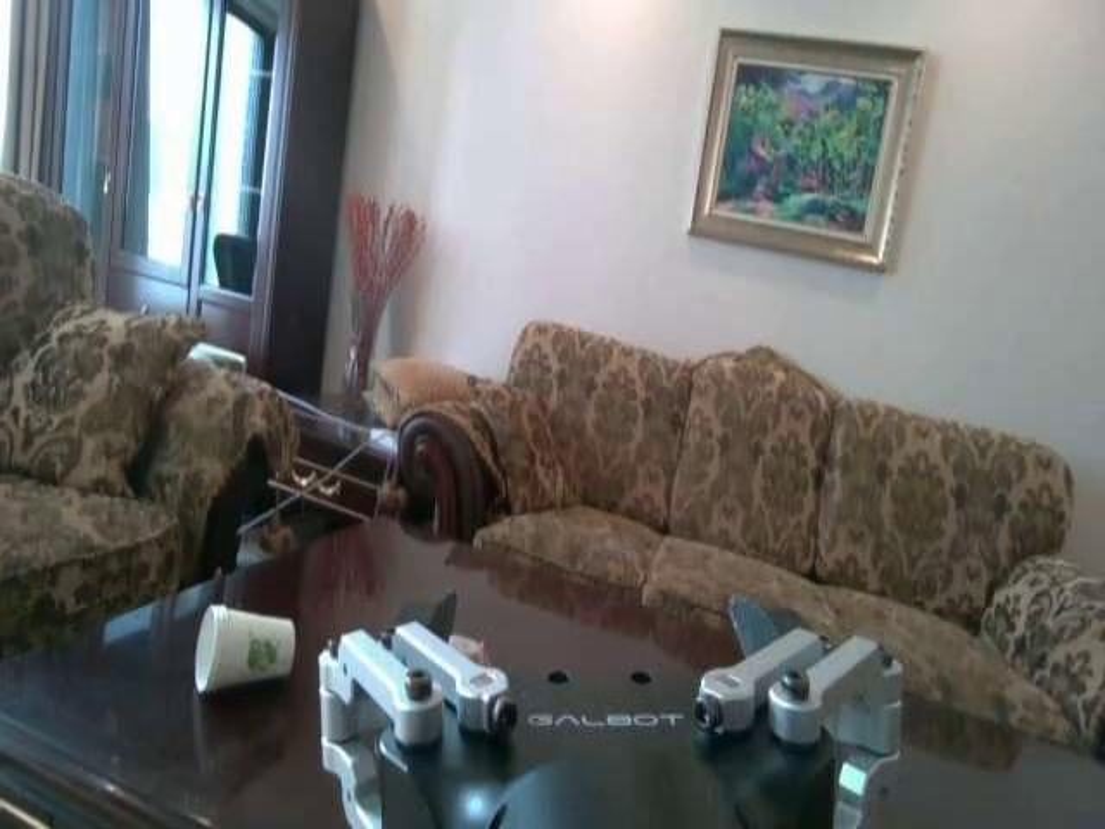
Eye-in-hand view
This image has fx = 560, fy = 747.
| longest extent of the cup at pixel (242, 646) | 11.1 centimeters |
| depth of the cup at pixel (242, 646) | 65.6 centimeters |
